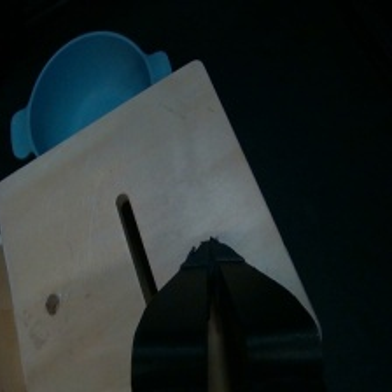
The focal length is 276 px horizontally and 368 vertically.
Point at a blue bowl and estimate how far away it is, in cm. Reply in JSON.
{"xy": [86, 90], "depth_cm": 28.8}
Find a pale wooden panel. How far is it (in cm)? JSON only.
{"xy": [112, 300], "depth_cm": 14.9}
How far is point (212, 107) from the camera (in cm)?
16.5
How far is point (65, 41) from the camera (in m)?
0.332
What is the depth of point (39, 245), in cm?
16.1
